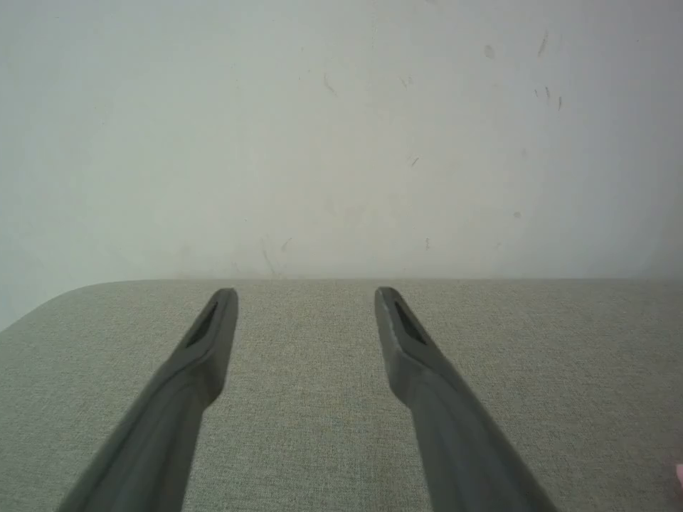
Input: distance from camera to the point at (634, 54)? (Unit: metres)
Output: 0.423 metres.
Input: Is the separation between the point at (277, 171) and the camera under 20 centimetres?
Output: No.
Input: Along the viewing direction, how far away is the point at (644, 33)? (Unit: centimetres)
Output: 41.2 centimetres.
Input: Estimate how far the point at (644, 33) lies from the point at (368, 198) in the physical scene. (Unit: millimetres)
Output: 390 millimetres.
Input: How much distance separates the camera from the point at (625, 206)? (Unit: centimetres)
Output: 51.7 centimetres.
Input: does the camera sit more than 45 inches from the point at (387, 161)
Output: No.
